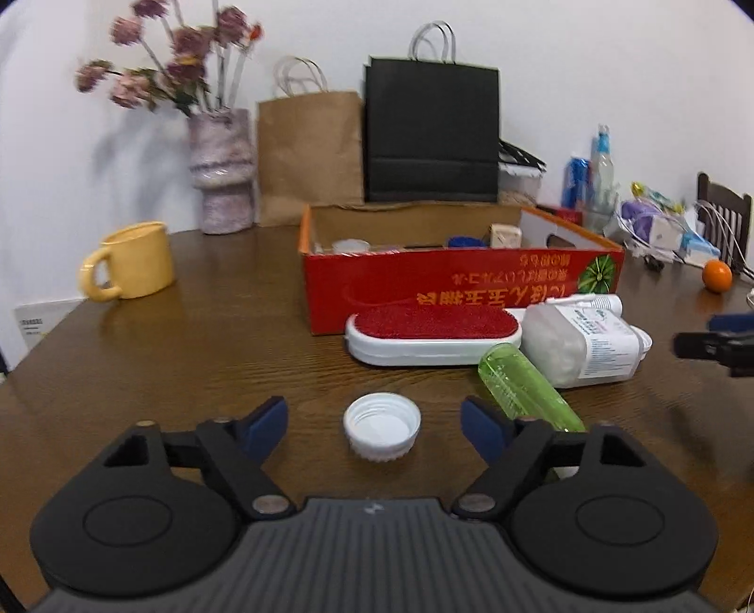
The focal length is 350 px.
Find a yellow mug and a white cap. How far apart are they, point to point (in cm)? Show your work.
Yellow mug: pixel (130, 267), depth: about 34.8 cm
White cap: pixel (382, 427), depth: about 18.0 cm
Offset in the image plane: about 32.3 cm
Depth offset = 34.8 - 18.0 = 16.8 cm
Straight-line distance = sqrt(offset in the image plane^2 + depth offset^2) = sqrt(32.3^2 + 16.8^2) = 36.4 cm
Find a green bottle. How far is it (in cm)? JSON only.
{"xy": [528, 387], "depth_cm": 18.8}
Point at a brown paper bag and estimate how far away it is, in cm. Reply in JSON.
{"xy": [311, 156], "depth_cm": 61.5}
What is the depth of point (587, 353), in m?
0.198
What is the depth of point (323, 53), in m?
0.569
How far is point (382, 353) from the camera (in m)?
0.239
